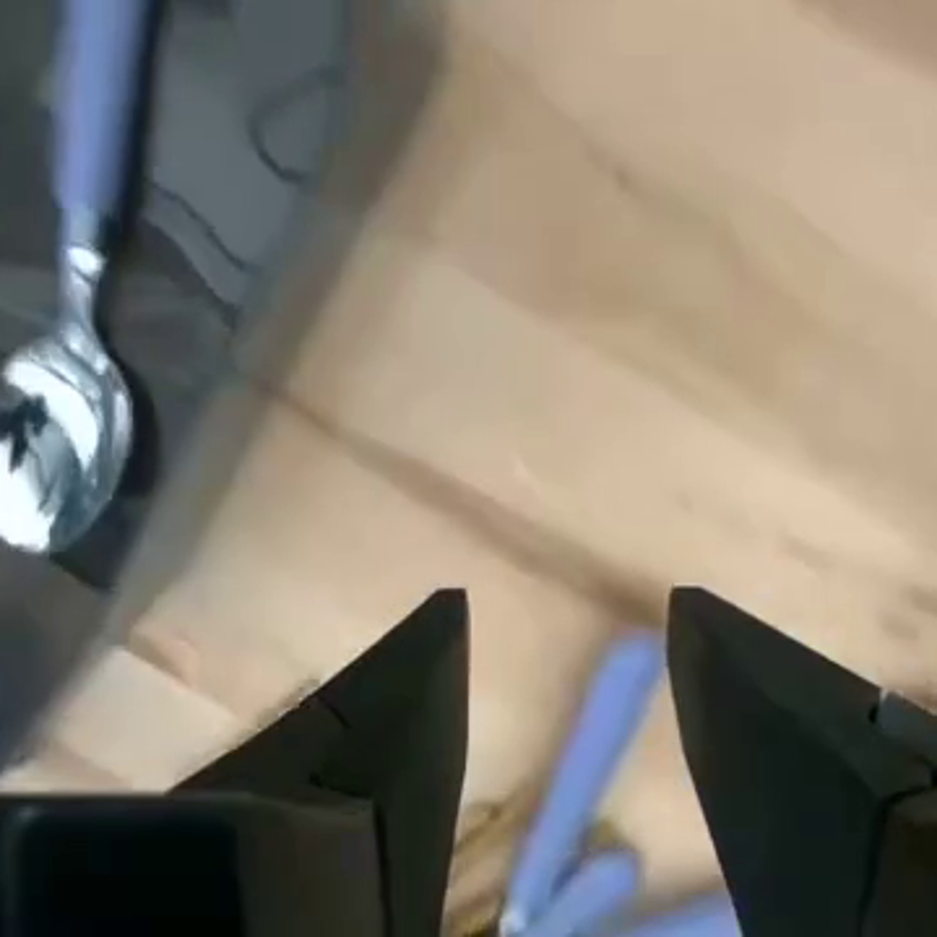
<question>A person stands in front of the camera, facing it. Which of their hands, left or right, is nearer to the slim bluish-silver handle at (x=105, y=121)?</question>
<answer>Right</answer>
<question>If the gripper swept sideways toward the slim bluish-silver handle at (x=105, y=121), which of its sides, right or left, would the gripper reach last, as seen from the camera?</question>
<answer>Left</answer>
